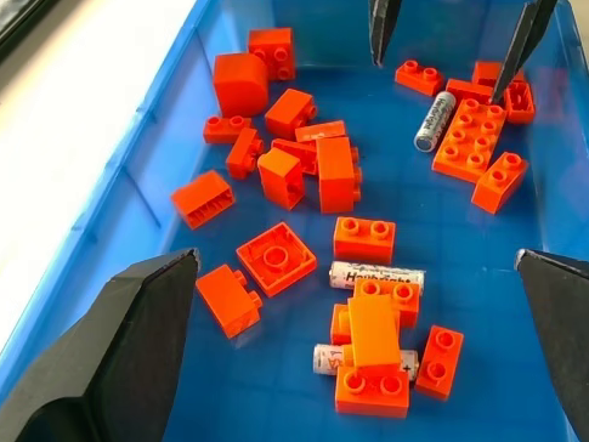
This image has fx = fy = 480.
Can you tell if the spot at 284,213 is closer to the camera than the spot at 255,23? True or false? True
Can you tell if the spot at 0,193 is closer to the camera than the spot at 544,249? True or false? False
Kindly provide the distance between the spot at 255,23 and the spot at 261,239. 6.8 inches
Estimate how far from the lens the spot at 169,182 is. 10.7 inches
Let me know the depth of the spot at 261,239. 9.8 inches
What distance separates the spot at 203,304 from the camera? 9.5 inches
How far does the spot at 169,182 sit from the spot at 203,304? 2.9 inches
